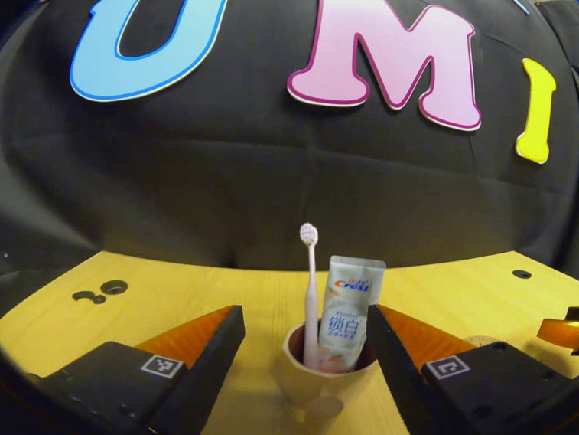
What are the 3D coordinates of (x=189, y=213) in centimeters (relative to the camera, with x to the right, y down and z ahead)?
(-15.5, -0.5, 35.7)

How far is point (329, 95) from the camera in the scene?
27.8cm

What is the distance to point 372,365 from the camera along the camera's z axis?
0.136m

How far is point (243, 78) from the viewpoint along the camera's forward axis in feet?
0.879

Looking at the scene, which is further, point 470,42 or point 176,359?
point 470,42

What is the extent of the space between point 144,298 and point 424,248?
1.589 ft

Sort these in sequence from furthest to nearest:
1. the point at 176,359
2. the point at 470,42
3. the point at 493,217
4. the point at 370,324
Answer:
1. the point at 493,217
2. the point at 470,42
3. the point at 370,324
4. the point at 176,359

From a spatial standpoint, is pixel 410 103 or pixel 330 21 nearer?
pixel 330 21

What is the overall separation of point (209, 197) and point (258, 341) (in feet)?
0.761

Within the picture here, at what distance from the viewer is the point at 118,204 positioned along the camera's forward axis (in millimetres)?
335

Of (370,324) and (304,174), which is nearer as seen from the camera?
(370,324)

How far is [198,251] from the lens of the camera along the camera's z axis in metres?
0.399

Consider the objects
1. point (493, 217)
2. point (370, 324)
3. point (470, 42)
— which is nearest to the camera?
point (370, 324)

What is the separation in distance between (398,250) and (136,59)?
0.553 m

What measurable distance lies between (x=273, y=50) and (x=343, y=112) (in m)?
0.138

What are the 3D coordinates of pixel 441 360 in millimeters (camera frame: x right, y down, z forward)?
(56, 64, 65)

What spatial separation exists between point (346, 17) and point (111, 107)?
37.5 centimetres

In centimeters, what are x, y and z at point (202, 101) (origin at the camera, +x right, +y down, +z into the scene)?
(-11.9, -17.1, 27.7)

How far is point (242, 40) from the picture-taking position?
0.240 metres

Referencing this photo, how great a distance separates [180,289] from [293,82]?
372 mm

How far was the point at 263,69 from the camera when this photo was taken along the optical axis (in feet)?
0.864

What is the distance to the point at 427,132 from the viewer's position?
1.004 ft

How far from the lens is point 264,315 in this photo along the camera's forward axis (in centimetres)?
30.2
